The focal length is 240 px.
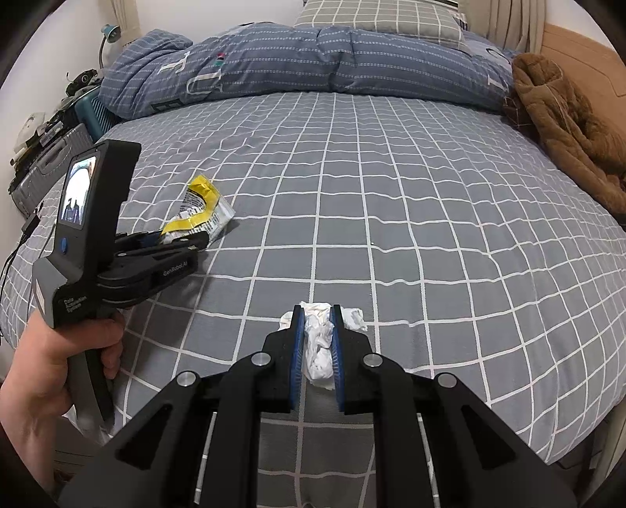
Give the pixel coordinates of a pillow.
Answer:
(375,17)

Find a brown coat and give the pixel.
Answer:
(567, 125)

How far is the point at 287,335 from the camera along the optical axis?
8.3cm

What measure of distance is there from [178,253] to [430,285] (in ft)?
0.68

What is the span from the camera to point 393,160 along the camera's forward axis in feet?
1.05

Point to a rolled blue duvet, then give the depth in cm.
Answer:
(305, 58), 50.4 cm

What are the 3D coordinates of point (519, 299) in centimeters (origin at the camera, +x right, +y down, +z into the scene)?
(19.8, 4.4, 17.4)

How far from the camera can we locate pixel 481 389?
0.430ft

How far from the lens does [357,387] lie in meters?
0.06

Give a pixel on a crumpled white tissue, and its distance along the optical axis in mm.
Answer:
(319, 344), 108 mm

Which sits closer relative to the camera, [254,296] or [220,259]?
[254,296]

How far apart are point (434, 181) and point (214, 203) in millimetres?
270

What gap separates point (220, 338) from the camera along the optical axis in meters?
0.16

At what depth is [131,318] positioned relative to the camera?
0.17 metres

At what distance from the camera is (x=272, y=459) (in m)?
0.11

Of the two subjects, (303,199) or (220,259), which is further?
(303,199)

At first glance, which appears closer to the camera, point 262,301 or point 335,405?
point 335,405

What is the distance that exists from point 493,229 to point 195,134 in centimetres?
58.4

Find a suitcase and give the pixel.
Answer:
(42, 164)

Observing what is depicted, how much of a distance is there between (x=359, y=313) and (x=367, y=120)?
44.2cm

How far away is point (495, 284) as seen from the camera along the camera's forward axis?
189mm

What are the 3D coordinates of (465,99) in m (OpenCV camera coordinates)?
(0.476, -0.508, 0.554)
